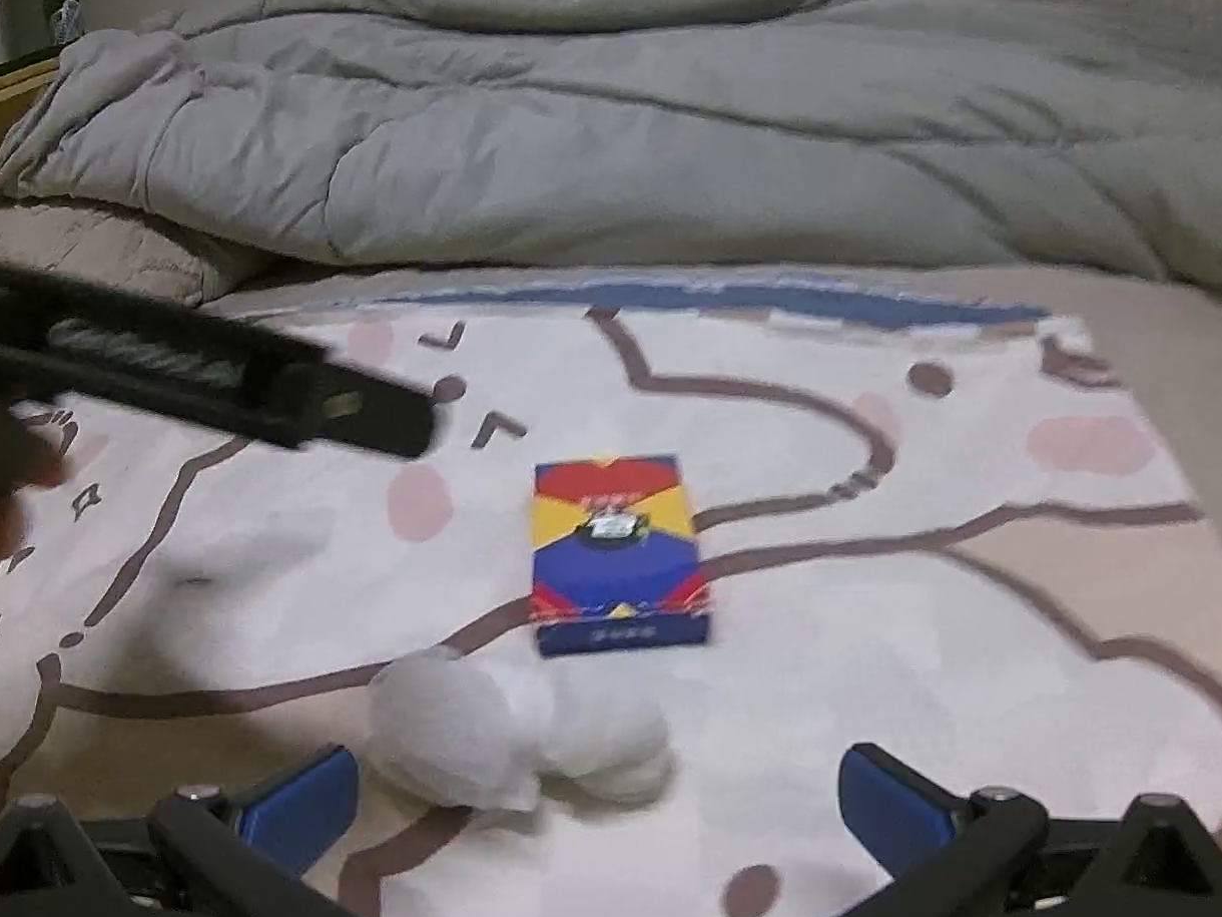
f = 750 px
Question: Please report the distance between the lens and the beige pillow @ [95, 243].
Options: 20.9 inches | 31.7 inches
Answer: 20.9 inches

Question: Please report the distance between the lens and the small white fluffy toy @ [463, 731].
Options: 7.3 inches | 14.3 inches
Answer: 7.3 inches

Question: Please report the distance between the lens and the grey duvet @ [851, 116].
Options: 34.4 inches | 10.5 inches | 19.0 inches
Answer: 19.0 inches

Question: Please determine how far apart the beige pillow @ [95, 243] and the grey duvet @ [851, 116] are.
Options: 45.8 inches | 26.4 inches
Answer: 26.4 inches

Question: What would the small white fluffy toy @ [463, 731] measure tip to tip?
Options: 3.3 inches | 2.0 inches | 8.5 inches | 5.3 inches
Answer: 3.3 inches

